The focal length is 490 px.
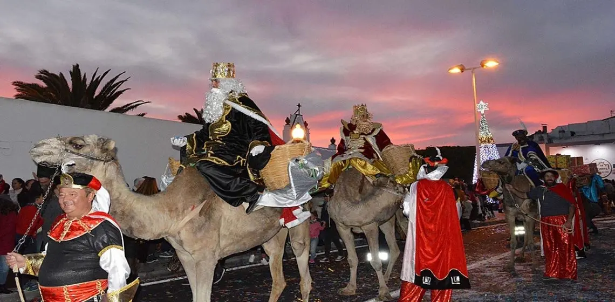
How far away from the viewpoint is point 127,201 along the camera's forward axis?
4.58 m

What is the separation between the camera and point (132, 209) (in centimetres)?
461

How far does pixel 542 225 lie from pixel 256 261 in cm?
675

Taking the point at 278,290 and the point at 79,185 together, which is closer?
the point at 79,185

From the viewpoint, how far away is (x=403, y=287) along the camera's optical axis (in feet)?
21.0

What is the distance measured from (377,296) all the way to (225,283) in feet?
10.4

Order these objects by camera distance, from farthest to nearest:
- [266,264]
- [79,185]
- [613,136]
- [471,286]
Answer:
1. [613,136]
2. [266,264]
3. [471,286]
4. [79,185]

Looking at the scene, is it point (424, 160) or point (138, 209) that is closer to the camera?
point (138, 209)

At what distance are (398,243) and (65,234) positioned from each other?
13.6 metres

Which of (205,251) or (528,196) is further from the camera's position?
(528,196)

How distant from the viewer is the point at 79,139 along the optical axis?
4.29 m

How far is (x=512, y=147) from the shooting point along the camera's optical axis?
35.8 ft

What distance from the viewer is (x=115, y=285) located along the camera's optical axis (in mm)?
3338

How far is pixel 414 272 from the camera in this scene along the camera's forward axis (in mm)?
6227

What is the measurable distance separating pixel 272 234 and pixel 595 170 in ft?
45.8

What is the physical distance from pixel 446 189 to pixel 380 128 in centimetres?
267

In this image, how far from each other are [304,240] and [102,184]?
3.26 m

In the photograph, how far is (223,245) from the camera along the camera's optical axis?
5.54 metres

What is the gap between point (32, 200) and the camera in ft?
30.7

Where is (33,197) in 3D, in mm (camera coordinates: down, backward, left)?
(891, -9398, 5300)

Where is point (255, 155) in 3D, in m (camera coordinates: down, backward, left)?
(0.05, -5.71, 0.60)

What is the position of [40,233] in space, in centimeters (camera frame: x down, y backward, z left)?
(147, -866, 475)

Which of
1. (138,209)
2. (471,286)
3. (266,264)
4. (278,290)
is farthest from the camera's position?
(266,264)
